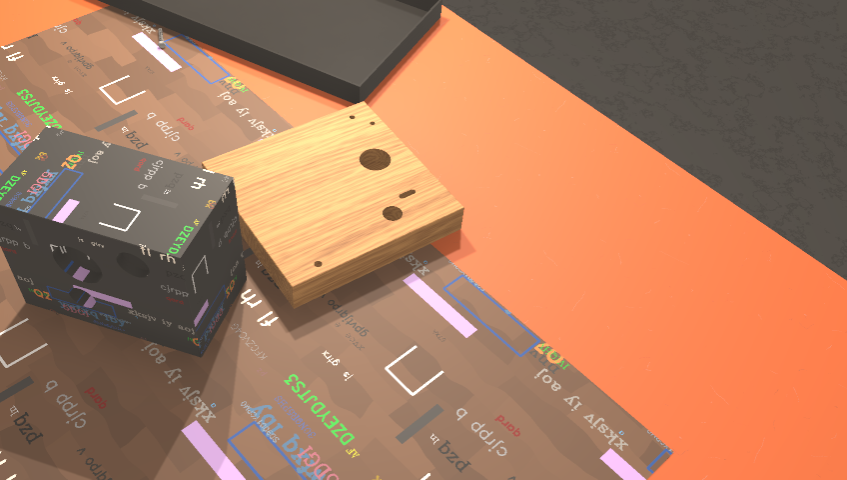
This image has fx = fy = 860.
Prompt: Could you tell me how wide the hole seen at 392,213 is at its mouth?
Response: 0.016 metres

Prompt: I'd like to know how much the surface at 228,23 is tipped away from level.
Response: 0°

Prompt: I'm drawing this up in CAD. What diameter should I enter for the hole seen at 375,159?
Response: 0.027 metres

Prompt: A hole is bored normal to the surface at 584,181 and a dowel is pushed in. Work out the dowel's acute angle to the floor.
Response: 90°

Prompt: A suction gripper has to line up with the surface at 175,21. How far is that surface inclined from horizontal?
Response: 90°

